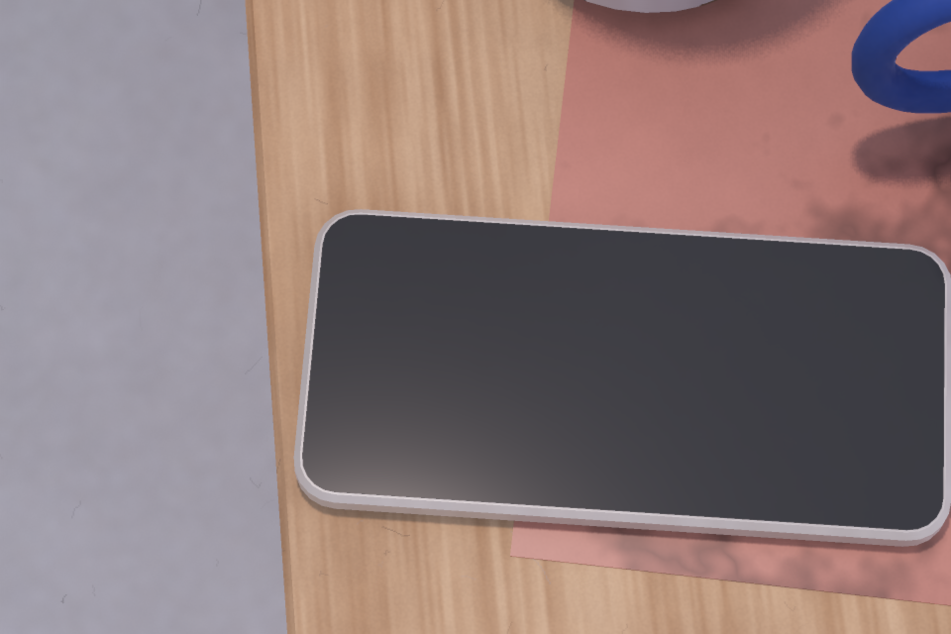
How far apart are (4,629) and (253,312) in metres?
0.21

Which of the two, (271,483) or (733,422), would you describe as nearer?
(733,422)

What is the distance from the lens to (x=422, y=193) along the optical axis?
2.057ft

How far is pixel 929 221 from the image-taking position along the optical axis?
0.62 meters

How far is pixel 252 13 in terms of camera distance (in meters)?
0.64

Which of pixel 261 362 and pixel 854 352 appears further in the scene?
pixel 261 362

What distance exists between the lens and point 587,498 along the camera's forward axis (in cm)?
59.1

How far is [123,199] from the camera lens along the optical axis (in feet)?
4.57

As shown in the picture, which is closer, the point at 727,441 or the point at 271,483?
the point at 727,441

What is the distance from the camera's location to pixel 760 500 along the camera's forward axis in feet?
1.94

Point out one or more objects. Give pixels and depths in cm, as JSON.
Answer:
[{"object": "phone", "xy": [627, 377], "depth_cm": 60.2}]

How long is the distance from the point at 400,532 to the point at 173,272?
79.7 centimetres

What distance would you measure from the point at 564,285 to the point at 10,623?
0.77m

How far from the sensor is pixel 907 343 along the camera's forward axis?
605mm

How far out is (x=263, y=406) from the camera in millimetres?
1353

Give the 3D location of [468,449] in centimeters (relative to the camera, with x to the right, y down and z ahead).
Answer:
(-0.2, 3.0, 59.5)

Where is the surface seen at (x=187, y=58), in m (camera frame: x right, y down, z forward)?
(-0.157, -0.141, 1.423)

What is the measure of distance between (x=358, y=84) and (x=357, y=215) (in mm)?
39
